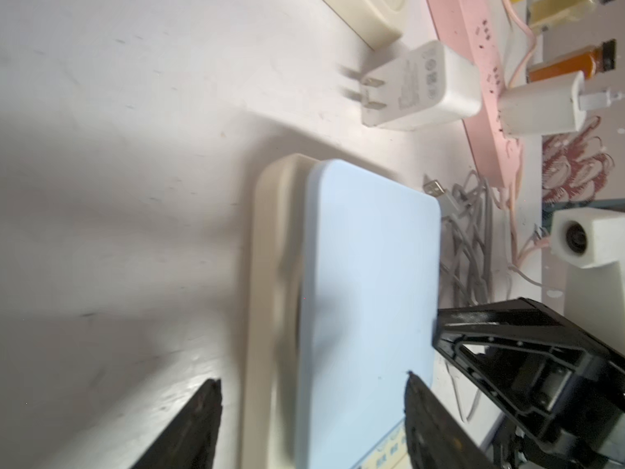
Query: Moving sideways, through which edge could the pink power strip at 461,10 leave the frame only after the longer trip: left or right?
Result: left
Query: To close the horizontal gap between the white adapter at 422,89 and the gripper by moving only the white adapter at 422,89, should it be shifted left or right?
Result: left
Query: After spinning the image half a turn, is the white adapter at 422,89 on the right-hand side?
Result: no
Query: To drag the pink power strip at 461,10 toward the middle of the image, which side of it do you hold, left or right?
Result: left
